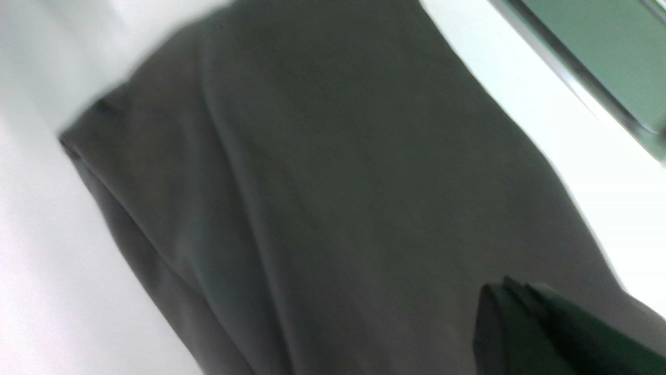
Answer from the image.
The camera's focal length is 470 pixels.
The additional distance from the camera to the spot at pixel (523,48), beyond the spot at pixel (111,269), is 0.06 m.
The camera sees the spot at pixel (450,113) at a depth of 0.32 m.
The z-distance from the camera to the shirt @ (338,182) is 0.30 m.
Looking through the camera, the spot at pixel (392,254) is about 0.28 m away.
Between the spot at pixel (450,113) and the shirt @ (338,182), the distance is 0.09 m.
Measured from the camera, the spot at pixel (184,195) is 0.29 m away.
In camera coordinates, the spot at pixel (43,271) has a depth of 0.27 m.
